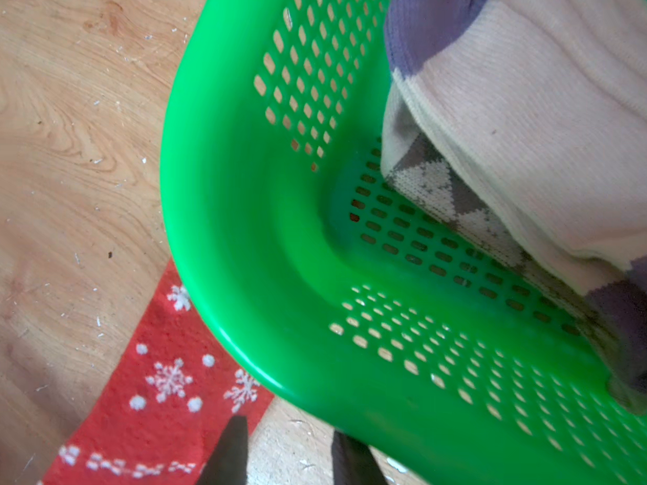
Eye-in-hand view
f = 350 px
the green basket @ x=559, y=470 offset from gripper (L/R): right by 5.7 cm
